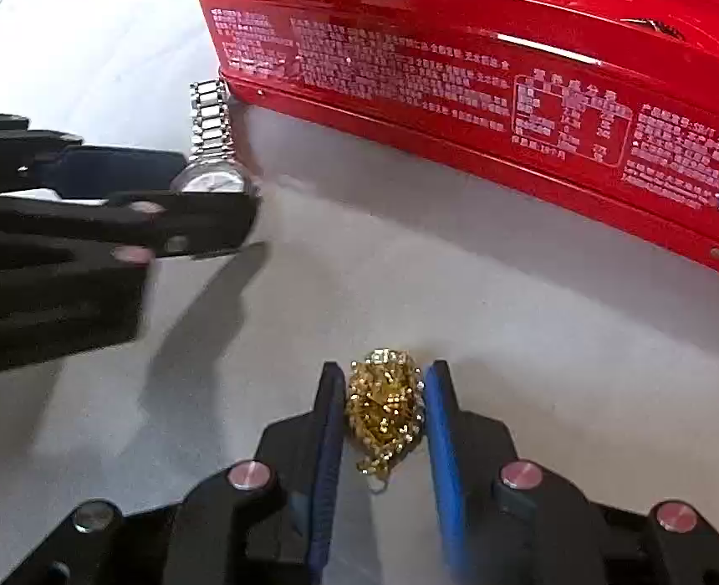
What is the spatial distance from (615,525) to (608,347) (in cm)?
6.6

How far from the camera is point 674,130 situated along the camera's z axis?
0.359ft

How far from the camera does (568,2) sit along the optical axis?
0.237 metres

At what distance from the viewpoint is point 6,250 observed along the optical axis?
0.078 m

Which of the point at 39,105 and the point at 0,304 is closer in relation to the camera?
the point at 0,304

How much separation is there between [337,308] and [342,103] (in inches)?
3.13

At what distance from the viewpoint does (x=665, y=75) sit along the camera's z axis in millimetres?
100

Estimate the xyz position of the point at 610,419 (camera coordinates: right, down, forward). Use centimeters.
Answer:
(6.2, 3.3, 11.5)

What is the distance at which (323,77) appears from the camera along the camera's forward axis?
0.173 meters

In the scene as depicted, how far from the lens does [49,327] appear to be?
0.080 m

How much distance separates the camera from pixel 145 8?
0.309 m

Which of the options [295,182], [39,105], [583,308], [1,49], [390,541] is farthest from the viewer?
[1,49]

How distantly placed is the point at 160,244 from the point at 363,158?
0.277 ft

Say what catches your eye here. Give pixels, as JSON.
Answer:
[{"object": "gold chain", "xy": [383, 406]}]

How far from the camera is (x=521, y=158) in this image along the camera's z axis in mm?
149

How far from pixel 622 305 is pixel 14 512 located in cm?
19.0

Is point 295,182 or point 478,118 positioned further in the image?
point 295,182

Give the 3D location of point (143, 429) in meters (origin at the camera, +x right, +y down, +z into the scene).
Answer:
(-0.061, 0.039, 0.132)
